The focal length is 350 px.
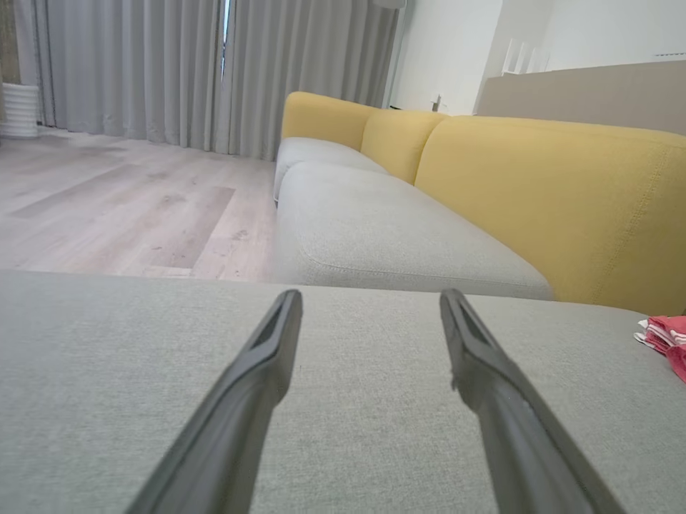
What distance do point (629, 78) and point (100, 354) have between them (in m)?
1.334

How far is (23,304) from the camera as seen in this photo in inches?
11.70

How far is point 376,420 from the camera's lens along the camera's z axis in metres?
0.223

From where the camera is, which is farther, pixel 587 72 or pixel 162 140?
pixel 162 140

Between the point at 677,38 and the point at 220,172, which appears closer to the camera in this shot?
the point at 677,38

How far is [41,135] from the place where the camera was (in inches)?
106.96

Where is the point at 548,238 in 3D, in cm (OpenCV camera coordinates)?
(48.1, -4.5, 78.1)

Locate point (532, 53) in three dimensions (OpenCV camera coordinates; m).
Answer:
(0.919, -0.998, 1.645)

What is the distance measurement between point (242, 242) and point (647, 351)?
1.358 meters

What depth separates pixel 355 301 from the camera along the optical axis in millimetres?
391

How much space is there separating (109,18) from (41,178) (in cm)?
196.4

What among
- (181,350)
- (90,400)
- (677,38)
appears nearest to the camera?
(90,400)

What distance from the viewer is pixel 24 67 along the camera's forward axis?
2.725 metres

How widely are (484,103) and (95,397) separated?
1899 mm

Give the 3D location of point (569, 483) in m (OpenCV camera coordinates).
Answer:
(0.034, 0.034, 0.048)

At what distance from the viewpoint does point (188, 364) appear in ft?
0.819

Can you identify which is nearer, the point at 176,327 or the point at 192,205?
the point at 176,327

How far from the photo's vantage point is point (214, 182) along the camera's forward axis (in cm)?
234.0

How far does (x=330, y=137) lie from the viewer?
2658 millimetres

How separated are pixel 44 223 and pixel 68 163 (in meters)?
1.044

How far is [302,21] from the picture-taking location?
3.131 m

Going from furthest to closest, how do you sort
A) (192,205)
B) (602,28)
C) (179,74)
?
(179,74) → (192,205) → (602,28)

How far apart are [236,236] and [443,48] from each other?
1.769 m
